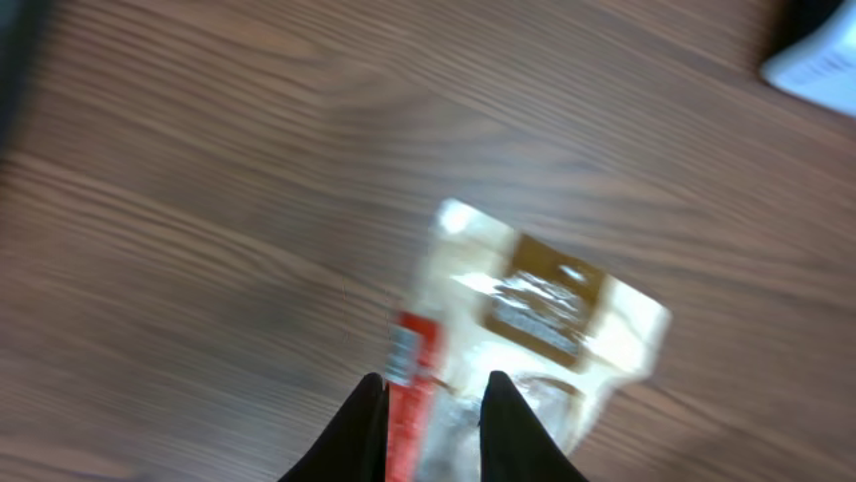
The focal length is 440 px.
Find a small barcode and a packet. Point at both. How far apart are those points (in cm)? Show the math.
Small barcode: at (405, 336), depth ≈ 26.5 cm
Packet: at (515, 309), depth ≈ 26.0 cm
Difference in the image plane ≈ 6.8 cm
Depth difference = 26.5 - 26.0 = 0.5 cm
Straight-line distance = √(difference in the image plane² + depth difference²) = √(6.8² + 0.5²) = 6.8 cm
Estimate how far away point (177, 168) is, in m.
0.258
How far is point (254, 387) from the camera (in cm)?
27.1
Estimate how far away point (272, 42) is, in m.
0.258
